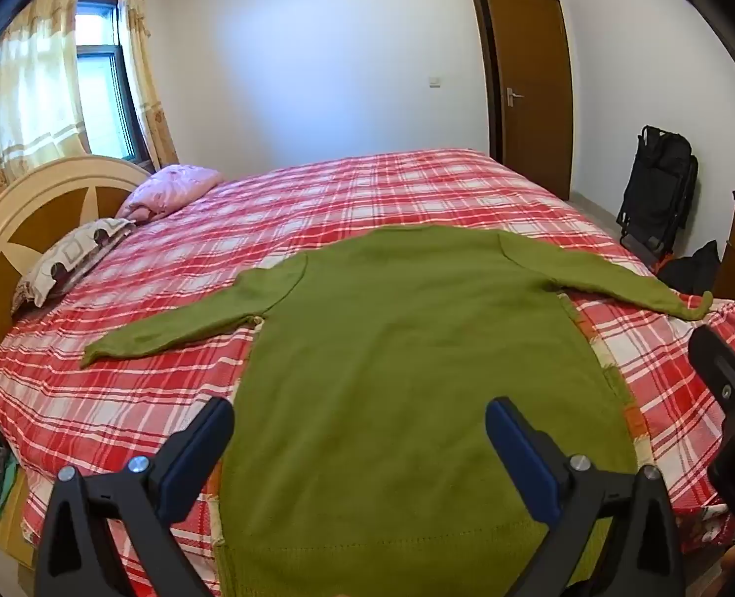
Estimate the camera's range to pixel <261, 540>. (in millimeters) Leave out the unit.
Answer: 169
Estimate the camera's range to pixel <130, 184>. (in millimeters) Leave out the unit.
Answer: 1265
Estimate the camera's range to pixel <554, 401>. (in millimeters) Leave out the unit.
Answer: 237
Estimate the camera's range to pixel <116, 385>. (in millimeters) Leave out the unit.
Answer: 298
